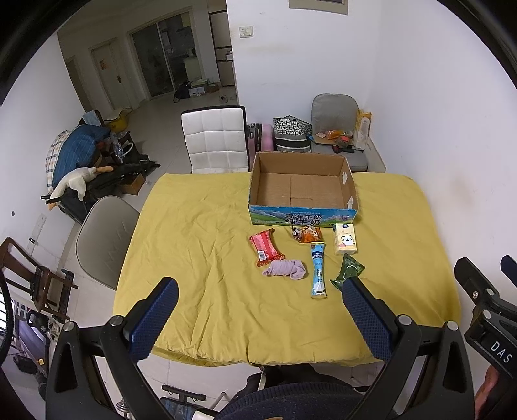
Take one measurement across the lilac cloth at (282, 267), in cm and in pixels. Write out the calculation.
True span: about 10.6 cm
Opposite edges: (269, 265), (305, 271)
Apparent span = sqrt((305 - 269)^2 + (271 - 265)^2) = 36 px
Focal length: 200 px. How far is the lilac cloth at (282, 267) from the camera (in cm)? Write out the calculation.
Depth = focal length * true span / apparent span = 200 * 10.6 / 36 = 58.9 cm
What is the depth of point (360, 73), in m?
1.009
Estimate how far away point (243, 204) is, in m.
0.716
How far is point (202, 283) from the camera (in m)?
0.562
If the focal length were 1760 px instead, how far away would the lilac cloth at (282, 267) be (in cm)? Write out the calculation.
Depth = focal length * true span / apparent span = 1760 * 10.6 / 36 = 518.2 cm
